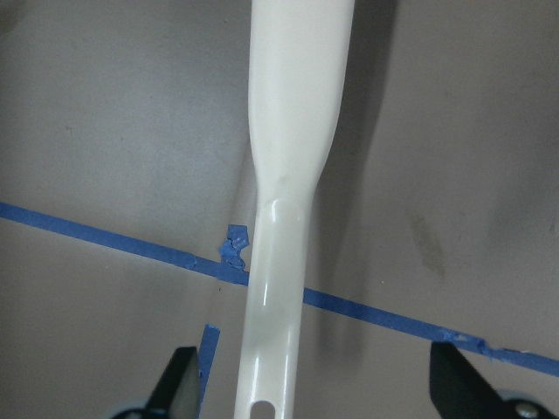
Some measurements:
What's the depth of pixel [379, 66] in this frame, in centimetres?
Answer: Approximately 19.1 centimetres.
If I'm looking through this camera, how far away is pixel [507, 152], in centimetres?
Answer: The depth is 19.6 centimetres.
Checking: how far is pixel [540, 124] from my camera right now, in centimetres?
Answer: Looks like 19.0 centimetres.
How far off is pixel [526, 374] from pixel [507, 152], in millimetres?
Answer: ~128 millimetres
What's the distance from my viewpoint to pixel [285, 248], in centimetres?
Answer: Around 15.6 centimetres.
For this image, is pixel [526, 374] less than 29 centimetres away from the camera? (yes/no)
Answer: yes
